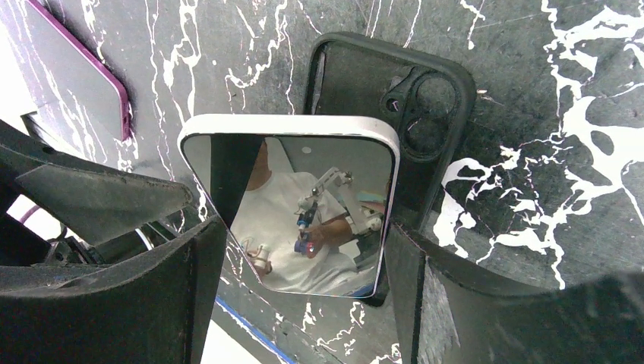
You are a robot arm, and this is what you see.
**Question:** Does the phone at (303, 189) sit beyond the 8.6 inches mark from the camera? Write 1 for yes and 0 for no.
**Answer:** 0

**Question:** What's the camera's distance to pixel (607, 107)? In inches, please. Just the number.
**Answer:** 4.2

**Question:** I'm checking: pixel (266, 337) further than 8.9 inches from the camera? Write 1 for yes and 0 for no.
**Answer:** 1

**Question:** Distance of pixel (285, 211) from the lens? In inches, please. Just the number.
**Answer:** 5.3

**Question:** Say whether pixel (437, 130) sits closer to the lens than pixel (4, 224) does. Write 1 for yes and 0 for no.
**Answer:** 1

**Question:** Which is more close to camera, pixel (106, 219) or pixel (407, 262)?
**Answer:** pixel (407, 262)

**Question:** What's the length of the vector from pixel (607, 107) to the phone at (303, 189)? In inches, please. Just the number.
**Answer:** 4.1

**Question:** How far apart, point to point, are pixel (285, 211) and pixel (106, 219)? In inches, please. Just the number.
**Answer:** 5.5

